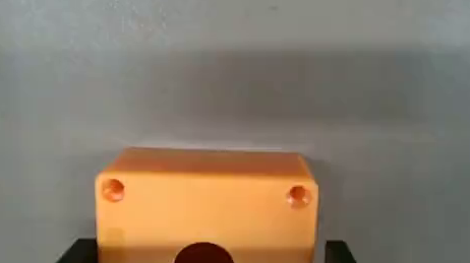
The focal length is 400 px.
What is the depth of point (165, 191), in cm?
13.5
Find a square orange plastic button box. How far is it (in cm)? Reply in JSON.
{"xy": [207, 233], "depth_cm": 13.7}
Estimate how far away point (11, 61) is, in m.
0.158
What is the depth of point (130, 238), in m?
0.138
